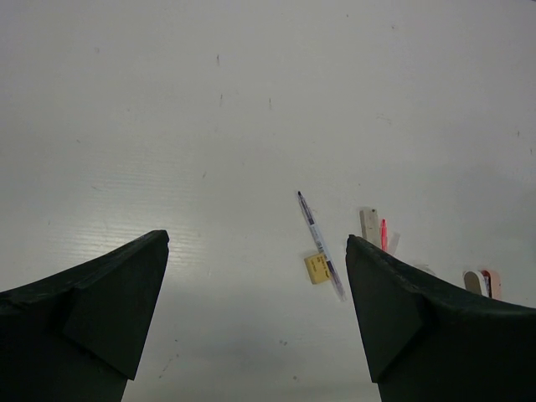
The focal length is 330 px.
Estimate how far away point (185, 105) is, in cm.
39.6
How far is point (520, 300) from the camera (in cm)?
47.5
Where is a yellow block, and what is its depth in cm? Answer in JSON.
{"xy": [316, 265], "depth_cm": 39.0}
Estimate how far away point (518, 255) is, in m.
0.492
